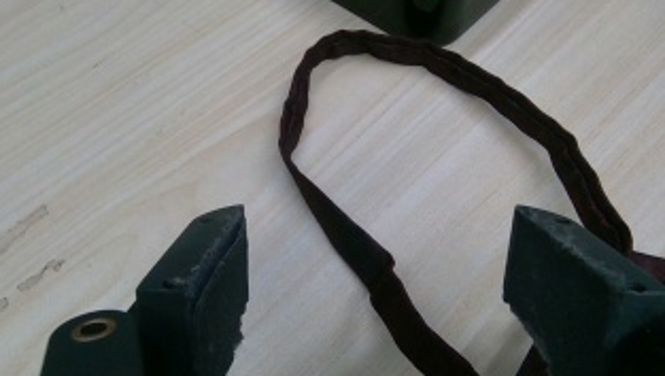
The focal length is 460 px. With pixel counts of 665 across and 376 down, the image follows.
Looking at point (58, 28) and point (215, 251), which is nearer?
point (215, 251)

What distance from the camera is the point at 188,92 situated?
21.3 centimetres

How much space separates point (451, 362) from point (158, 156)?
0.141 metres

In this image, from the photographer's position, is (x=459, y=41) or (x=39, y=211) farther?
(x=459, y=41)

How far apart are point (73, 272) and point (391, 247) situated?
0.120m

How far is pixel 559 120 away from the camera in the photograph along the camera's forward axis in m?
0.190

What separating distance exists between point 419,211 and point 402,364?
5.7cm

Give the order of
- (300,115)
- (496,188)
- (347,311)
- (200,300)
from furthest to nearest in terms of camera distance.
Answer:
1. (300,115)
2. (496,188)
3. (347,311)
4. (200,300)

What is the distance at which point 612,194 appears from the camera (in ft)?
0.564

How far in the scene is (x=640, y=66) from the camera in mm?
201

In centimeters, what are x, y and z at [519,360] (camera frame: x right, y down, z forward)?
(6.0, 5.6, 14.5)

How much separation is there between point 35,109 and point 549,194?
0.227m

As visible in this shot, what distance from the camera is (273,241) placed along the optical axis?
17.2 cm

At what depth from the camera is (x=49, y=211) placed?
0.187 meters

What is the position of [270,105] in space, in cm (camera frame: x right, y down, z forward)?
(-2.7, -3.6, 20.5)

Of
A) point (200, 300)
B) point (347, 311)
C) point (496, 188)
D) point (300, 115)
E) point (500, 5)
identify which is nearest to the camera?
point (200, 300)

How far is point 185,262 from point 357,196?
109 mm

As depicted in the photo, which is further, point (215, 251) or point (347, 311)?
point (347, 311)

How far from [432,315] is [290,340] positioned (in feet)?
0.161

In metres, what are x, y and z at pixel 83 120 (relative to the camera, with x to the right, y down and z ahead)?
(-0.112, -0.030, 0.210)

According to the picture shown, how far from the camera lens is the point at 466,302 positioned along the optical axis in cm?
15.5

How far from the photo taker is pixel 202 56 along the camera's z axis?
0.223 metres

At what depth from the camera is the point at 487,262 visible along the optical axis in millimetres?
162
